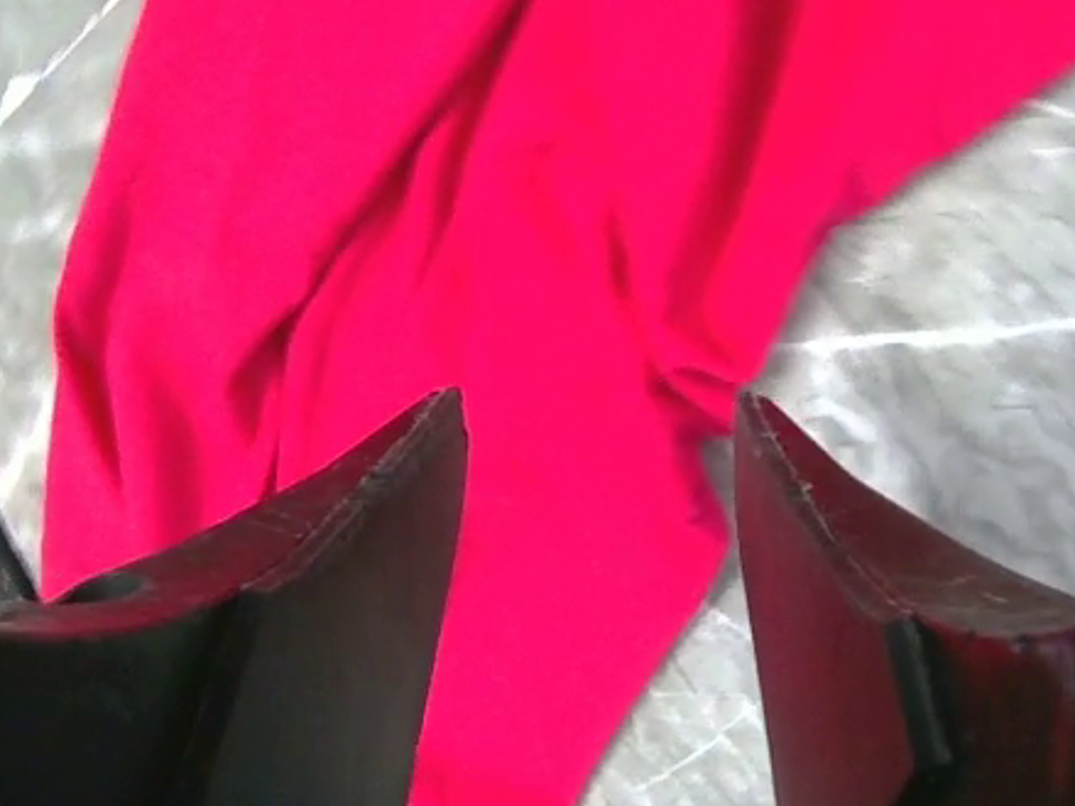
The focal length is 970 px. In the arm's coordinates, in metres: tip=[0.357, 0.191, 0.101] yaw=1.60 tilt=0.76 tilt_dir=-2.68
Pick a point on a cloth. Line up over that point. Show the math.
Cloth: at (547, 20)
Going straight down, the gripper lands at: (728, 319)
Gap right in the picture ≈ -0.045 m
Gap up in the picture ≈ 0.066 m
Picture right, in the arm's axes = (cos(yaw), sin(yaw)) = (cos(1.60), sin(1.60)) = (-0.029, 1.000)
Picture up, in the arm's axes = (-sin(yaw), cos(yaw)) = (-1.000, -0.029)
Move = gap right · picture right + gap up · picture up = -0.045 · (-0.029, 1.000) + 0.066 · (-1.000, -0.029) = (-0.065, -0.047) m
Target = tip + move = (0.357, 0.191) + (-0.065, -0.047) = (0.292, 0.144) m
Length of the move = √((-0.065)² + (-0.047)²) = 0.080 m
Lined up already (within 0.02 m)? 0.080 ≥ 0.02, so no
